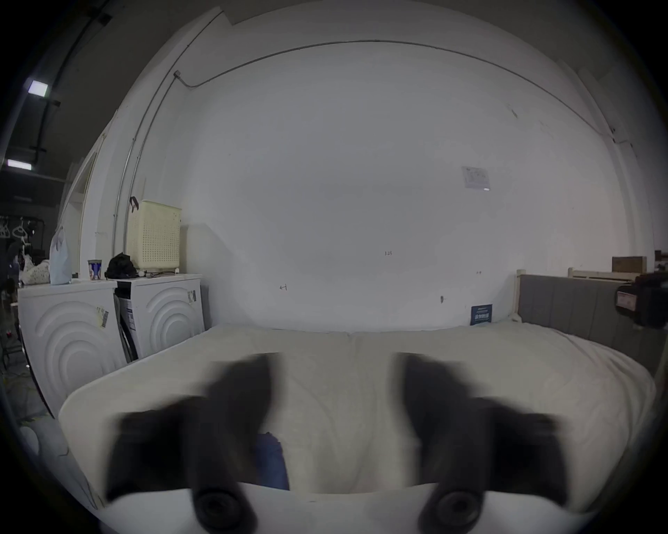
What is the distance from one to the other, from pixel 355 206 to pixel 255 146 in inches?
35.32

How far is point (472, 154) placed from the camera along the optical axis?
1.035 m

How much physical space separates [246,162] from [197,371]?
1.357 meters

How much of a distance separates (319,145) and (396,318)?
4.012 feet

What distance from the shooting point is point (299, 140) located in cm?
118.6

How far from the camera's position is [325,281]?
1176 mm

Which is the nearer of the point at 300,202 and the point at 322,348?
the point at 322,348

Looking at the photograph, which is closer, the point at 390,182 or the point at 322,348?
the point at 322,348

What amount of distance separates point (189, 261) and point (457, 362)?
183.1cm

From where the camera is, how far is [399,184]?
43.86 inches

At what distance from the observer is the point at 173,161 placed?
134.7cm

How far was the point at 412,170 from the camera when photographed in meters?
1.100

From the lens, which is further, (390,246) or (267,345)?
(390,246)

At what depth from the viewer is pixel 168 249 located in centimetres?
107.5

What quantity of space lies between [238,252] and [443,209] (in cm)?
137.1

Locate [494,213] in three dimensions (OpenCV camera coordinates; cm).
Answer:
(109.3, -37.1, 102.9)

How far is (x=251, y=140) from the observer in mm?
1233

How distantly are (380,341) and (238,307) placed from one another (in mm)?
961

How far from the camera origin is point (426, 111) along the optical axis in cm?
106.5

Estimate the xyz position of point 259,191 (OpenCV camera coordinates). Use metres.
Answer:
(-0.511, -0.524, 1.227)

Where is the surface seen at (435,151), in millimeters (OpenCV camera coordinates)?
(680, -782, 1075)
